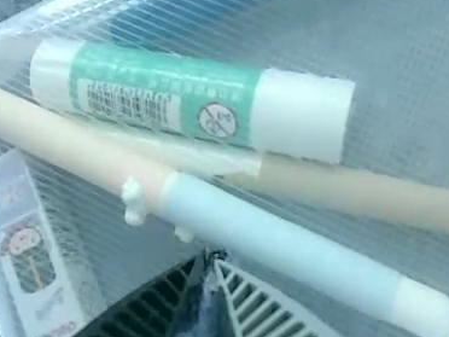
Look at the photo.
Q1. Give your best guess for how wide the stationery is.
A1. about 0.9 inches

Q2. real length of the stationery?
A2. about 3.8 inches

